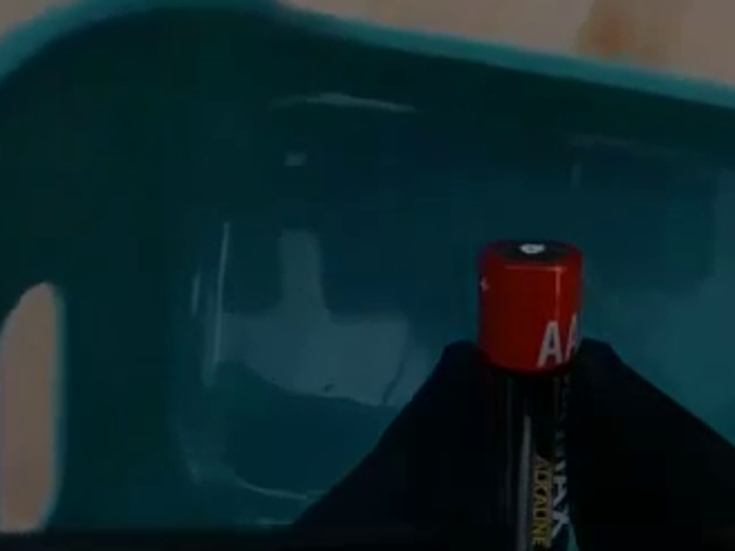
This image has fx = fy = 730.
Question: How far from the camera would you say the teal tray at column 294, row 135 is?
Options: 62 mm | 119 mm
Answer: 119 mm

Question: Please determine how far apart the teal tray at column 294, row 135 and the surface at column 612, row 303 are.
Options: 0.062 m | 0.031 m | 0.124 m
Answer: 0.062 m

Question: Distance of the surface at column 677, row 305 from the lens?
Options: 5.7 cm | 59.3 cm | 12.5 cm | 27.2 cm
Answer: 12.5 cm

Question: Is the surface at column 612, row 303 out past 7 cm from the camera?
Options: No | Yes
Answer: Yes

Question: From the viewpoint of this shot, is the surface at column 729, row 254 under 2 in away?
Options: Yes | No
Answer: No

